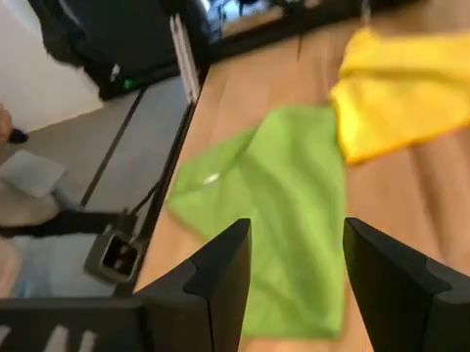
Q: Would the tool's pointing direction hit within 40mm of the green towel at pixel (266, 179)? Format: JSON
A: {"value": false}
Q: How far is the green towel beyond where the jaws currently end, along the gripper axis in millimeters? A rough figure will do. Format: JSON
A: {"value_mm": 250}
